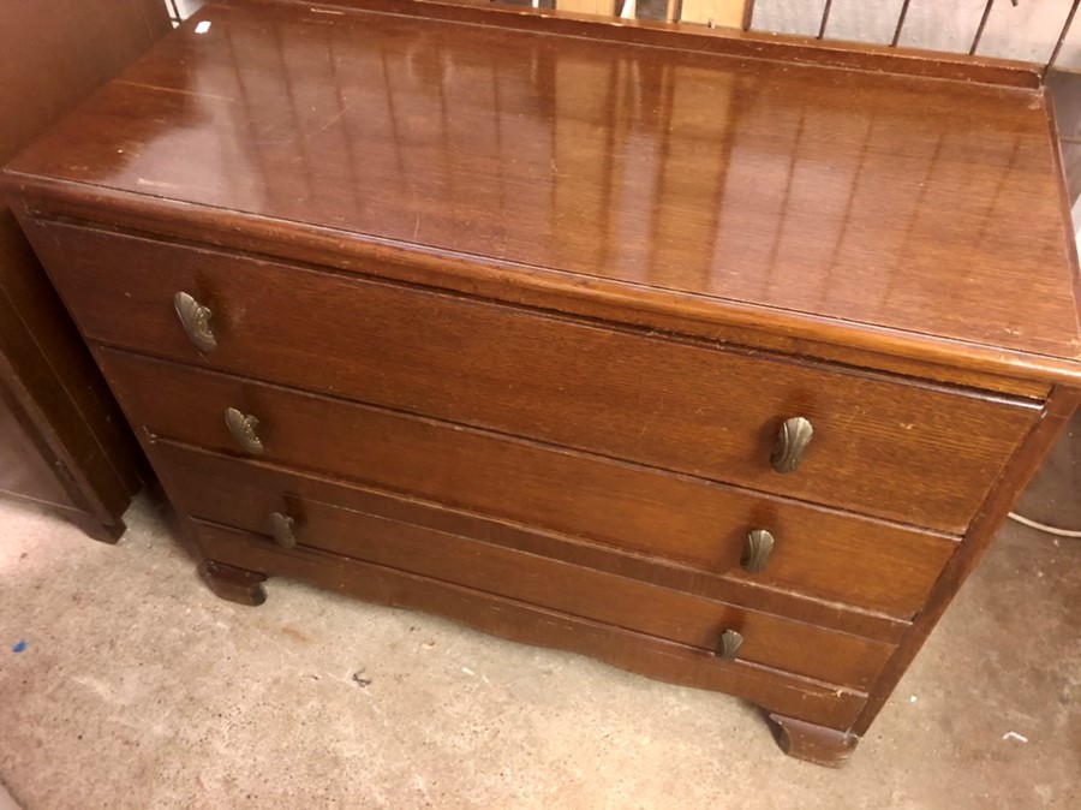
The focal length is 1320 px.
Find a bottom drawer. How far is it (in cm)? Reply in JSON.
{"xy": [590, 596], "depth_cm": 143.1}
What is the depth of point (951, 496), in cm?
115.7
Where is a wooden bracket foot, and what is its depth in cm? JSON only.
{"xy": [812, 740], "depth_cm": 149.3}
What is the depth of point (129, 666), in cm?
163.0
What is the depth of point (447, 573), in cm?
149.8
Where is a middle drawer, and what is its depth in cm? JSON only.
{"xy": [541, 487], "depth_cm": 130.9}
